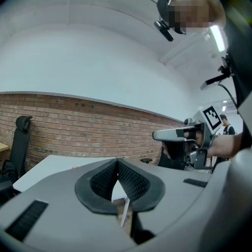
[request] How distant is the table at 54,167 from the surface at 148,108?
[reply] 130.0 centimeters
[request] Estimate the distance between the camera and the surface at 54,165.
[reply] 43.0 centimeters
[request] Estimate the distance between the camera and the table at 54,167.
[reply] 41.0 centimeters
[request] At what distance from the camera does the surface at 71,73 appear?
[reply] 57.1 centimeters
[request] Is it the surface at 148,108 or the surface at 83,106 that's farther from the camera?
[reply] the surface at 148,108
